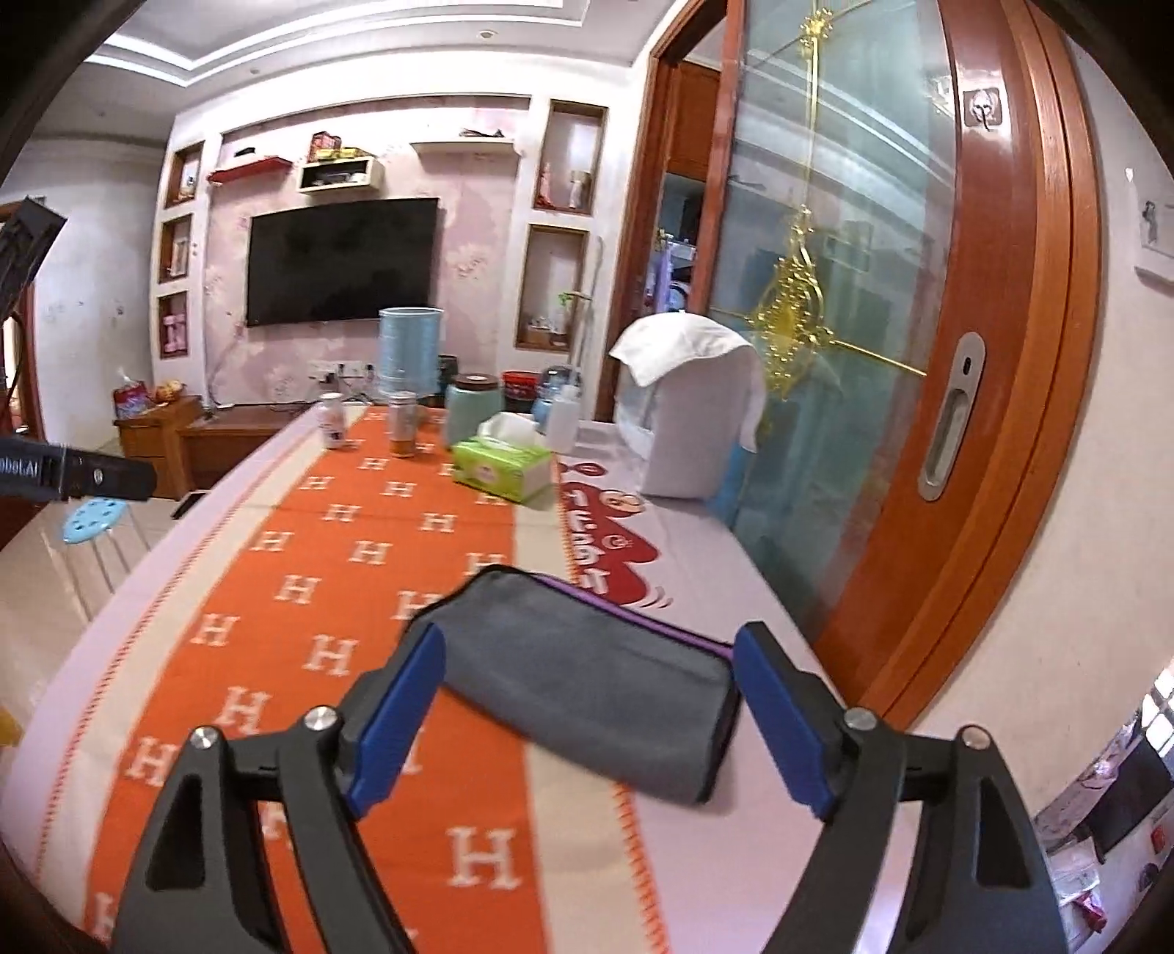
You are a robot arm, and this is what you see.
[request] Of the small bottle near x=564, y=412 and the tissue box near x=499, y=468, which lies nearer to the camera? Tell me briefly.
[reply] Going with the tissue box.
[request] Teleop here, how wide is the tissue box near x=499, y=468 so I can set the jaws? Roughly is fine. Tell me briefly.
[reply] I'd put it at 8 centimetres.
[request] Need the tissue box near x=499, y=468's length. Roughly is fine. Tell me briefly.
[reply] Maybe 16 centimetres.
